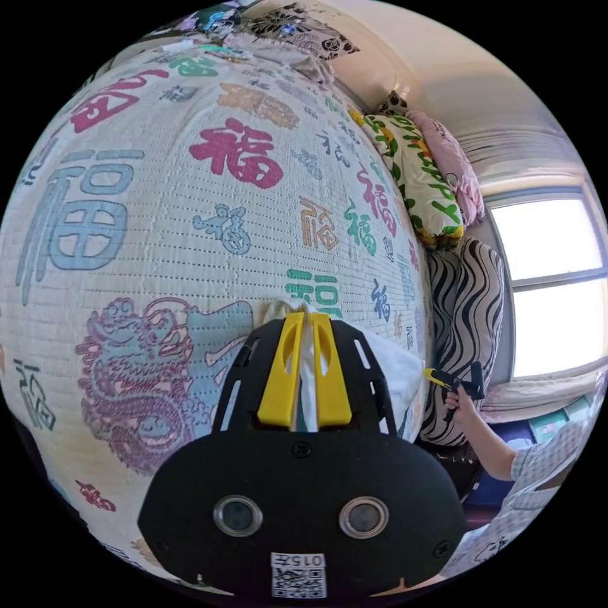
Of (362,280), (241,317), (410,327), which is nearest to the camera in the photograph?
(241,317)

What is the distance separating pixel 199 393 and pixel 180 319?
70 millimetres

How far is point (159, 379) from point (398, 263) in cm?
59.7

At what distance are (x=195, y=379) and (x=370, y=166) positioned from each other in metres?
0.778

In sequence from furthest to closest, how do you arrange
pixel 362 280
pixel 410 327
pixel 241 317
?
pixel 410 327 > pixel 362 280 > pixel 241 317

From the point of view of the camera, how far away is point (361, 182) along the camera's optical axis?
1.353 feet

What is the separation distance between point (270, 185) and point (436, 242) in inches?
47.16

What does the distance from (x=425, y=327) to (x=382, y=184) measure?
63.1 cm

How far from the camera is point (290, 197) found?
23.5 cm

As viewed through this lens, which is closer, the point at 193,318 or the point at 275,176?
the point at 193,318

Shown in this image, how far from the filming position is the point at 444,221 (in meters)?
0.704

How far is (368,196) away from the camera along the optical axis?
41.8 centimetres

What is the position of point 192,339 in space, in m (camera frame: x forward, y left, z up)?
(0.140, 0.104, -0.026)

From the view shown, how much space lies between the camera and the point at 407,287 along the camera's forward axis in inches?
21.28

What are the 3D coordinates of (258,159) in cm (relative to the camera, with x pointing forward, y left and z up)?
(20.1, 7.4, 22.3)

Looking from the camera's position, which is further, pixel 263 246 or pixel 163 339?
pixel 263 246

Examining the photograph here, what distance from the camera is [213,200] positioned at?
160 millimetres

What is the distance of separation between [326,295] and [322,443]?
0.725 feet

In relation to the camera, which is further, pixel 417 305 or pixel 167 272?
pixel 417 305

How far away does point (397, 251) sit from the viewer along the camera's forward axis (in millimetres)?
510

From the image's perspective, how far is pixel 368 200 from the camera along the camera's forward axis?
414 mm

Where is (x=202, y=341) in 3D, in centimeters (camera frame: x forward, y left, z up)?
(14.6, 9.6, -2.8)

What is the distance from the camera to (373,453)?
1.70 inches
